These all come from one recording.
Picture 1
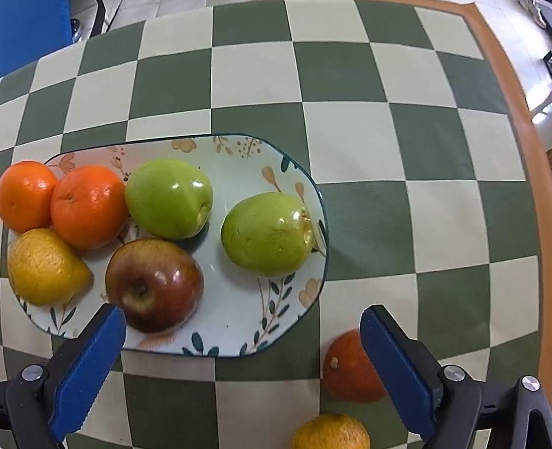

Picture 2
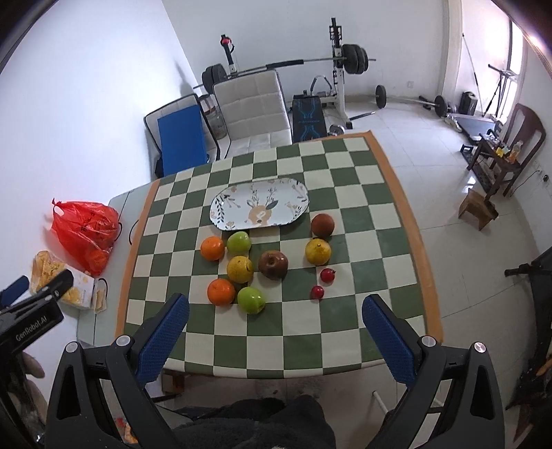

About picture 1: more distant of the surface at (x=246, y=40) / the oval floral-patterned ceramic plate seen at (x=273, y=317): The surface at (x=246, y=40).
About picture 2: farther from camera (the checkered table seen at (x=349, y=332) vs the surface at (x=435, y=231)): The surface at (x=435, y=231).
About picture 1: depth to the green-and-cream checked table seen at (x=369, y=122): 9.6 inches.
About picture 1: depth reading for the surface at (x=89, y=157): 8.5 inches.
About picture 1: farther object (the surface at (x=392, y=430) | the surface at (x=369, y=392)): The surface at (x=392, y=430).
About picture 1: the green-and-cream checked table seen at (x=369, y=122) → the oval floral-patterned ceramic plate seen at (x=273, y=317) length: 6.8 inches.
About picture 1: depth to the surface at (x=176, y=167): 7.2 inches.
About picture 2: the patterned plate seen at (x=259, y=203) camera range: 22.4 inches.
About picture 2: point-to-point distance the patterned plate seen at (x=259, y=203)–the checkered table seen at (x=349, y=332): 15.3 inches.
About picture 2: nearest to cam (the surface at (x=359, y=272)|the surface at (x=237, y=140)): The surface at (x=359, y=272).
